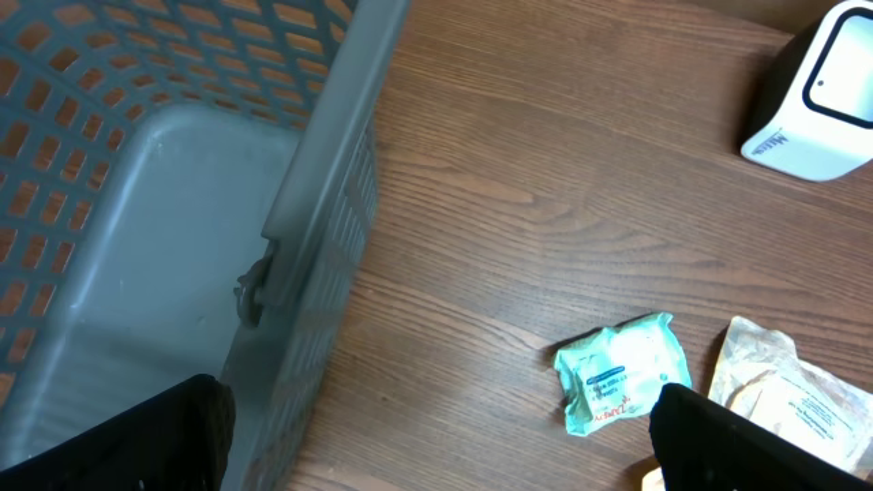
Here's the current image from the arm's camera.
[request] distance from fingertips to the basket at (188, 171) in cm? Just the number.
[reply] 39.0
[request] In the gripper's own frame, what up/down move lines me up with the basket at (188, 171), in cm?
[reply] down: 4.1
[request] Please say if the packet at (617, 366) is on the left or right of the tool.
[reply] right
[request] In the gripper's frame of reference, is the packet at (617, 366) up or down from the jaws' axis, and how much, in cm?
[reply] down: 17.8
